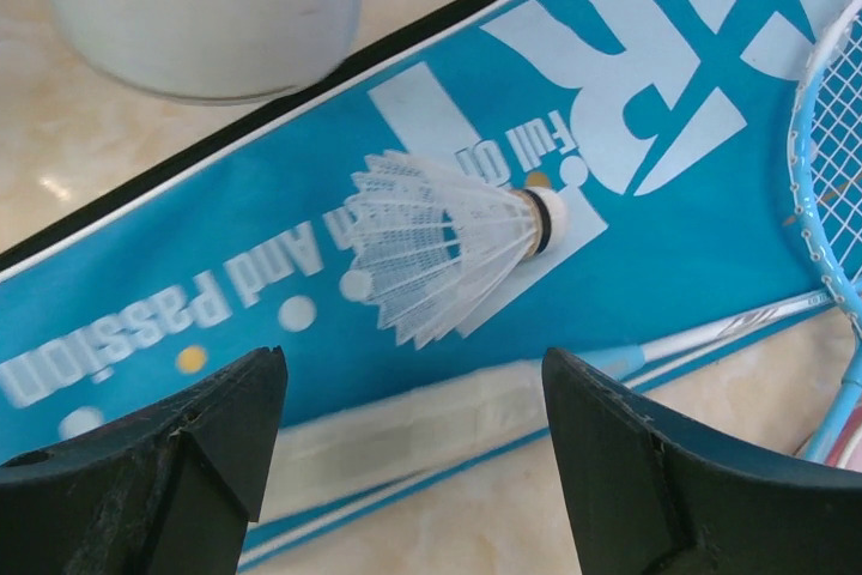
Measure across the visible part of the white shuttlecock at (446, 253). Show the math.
True span ≈ 6.6 cm
Edge pixels: (423, 345), (466, 176)
Span in the image = sqrt((466 - 423)^2 + (345 - 176)^2) = 174 px
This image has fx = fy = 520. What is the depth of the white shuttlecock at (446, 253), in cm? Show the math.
Depth = focal length * true span / span in the image = 520 * 6.6 / 174 = 19.7 cm
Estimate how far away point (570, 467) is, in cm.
12.2
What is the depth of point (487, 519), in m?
0.196
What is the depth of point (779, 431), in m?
0.226
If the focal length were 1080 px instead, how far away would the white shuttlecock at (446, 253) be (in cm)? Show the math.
Depth = focal length * true span / span in the image = 1080 * 6.6 / 174 = 41.0 cm
